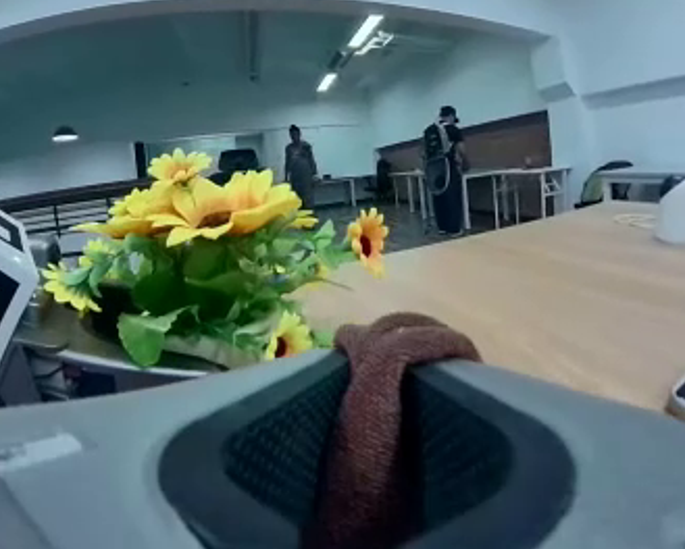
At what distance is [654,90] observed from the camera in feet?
5.353

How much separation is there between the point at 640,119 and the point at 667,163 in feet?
1.581

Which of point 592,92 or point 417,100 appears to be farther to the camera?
point 417,100

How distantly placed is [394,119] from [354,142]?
98.8 cm

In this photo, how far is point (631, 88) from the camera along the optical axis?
5.959 feet

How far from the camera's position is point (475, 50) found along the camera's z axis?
3.429m

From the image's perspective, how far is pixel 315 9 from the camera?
1.746m

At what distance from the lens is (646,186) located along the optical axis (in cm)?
202.2

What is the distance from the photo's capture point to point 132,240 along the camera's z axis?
0.194m

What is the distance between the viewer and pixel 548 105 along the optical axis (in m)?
2.632

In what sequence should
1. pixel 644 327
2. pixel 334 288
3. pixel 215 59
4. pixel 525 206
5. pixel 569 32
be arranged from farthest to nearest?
pixel 215 59 > pixel 525 206 > pixel 569 32 > pixel 334 288 > pixel 644 327

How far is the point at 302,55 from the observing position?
15.252 feet

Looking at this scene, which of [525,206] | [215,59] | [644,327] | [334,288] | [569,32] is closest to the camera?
[644,327]

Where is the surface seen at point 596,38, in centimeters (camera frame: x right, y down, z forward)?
(242.8, -211.8, 184.5)

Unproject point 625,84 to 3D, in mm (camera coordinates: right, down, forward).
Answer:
(2565, -1574, 1808)

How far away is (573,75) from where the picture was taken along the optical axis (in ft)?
7.249

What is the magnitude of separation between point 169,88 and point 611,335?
6.430 metres

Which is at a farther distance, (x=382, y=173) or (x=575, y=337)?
(x=382, y=173)

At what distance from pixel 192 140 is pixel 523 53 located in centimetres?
537.4

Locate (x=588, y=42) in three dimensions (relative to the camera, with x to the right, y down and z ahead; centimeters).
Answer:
(239.5, -212.9, 193.9)

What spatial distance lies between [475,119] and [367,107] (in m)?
2.079

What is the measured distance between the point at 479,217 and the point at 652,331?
4.324 metres

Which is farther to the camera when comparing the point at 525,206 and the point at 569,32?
the point at 525,206
